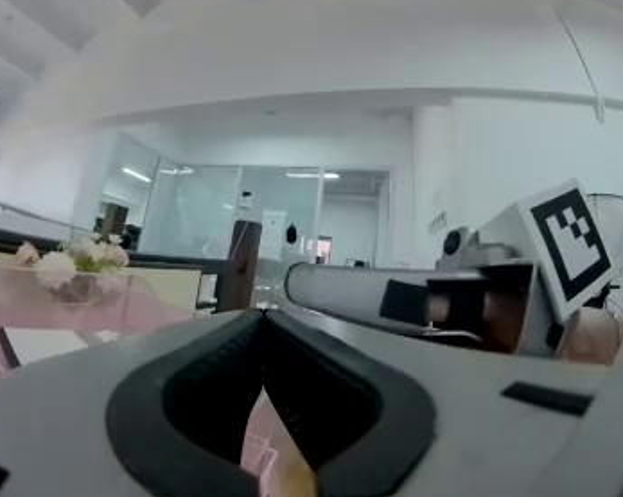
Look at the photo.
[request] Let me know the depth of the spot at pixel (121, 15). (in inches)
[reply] 78.7 in
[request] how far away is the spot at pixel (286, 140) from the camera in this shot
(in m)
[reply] 3.638 m
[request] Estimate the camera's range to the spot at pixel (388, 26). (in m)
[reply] 1.498 m
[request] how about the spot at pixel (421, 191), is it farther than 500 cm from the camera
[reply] no
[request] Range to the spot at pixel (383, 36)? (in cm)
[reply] 150.5 cm
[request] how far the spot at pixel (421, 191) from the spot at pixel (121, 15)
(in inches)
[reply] 167.3 in
